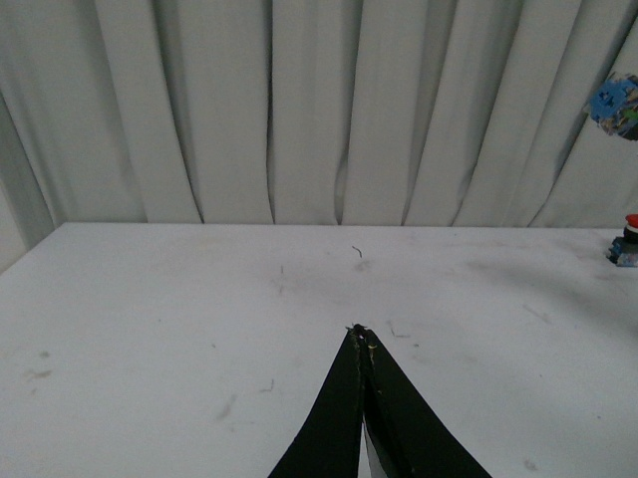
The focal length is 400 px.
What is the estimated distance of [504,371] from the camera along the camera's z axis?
423mm

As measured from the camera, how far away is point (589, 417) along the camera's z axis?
1.239 ft

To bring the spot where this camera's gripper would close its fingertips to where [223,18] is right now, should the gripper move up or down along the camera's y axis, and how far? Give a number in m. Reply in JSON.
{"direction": "up", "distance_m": 0.305}

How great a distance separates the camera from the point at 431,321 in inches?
19.31

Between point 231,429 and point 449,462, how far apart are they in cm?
34.0

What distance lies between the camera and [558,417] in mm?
377

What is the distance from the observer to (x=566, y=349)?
454 millimetres

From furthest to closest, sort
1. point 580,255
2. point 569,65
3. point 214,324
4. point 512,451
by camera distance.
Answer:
1. point 580,255
2. point 569,65
3. point 214,324
4. point 512,451

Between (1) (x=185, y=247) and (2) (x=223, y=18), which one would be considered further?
(1) (x=185, y=247)

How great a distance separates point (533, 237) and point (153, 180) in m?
0.640

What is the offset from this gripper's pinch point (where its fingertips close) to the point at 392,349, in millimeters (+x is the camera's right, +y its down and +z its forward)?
(72, 97, 346)

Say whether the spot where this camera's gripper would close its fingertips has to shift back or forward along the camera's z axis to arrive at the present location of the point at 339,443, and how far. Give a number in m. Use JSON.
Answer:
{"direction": "back", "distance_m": 0.038}

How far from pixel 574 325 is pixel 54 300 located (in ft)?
2.170

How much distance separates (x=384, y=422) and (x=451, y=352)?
0.407 metres

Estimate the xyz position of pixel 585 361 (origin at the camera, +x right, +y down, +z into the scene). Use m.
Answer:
(0.295, 0.131, 0.437)

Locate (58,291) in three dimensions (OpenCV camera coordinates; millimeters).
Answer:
(-350, 63, 527)

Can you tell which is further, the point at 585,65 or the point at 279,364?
the point at 585,65

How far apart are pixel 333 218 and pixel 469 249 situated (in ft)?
0.746

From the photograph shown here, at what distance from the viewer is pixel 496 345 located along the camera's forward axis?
0.456 metres

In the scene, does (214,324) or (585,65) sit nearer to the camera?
(214,324)

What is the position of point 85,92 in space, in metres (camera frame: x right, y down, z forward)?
(-0.327, -0.213, 0.549)

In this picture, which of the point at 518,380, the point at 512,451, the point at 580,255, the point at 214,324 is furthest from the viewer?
the point at 580,255

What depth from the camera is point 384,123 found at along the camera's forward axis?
1.875ft

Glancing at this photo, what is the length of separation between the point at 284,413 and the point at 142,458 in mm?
125

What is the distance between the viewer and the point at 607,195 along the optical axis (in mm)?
656

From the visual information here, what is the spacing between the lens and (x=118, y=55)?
0.513 metres

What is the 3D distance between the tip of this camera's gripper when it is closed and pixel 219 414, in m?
0.318
